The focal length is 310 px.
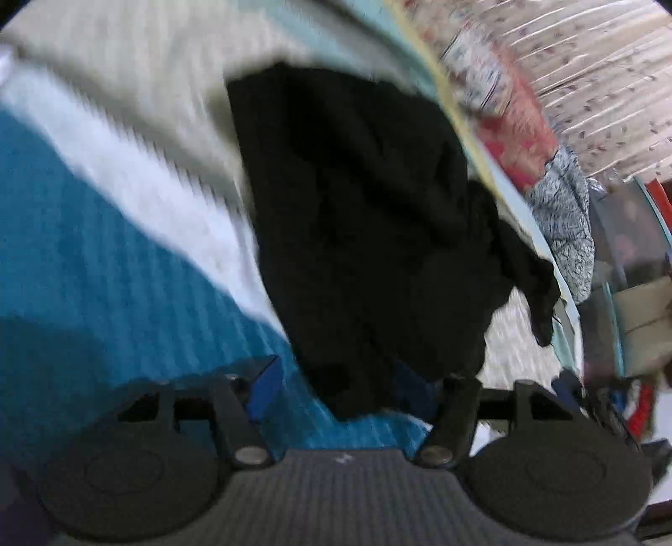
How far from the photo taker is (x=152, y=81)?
13.8cm

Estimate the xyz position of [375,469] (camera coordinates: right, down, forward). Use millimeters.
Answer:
(6, 36, 55)

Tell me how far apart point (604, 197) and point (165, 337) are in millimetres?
1735

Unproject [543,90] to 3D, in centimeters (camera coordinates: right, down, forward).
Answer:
(83.7, -83.6, 91.9)

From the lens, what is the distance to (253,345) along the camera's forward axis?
15.1 centimetres

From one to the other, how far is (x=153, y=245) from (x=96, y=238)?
3.0cm

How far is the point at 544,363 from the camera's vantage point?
0.44 meters

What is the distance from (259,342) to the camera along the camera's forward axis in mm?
154

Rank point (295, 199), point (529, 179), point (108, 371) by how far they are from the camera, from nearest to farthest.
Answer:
point (108, 371) < point (295, 199) < point (529, 179)

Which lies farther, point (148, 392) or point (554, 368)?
point (554, 368)

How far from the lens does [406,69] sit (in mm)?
443

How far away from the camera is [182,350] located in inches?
4.95

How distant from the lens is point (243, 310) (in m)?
0.15

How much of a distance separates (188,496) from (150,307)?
0.10 metres

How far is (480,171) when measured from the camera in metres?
0.52

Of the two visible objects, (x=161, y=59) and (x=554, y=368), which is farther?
(x=554, y=368)

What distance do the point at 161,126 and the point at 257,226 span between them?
0.285ft
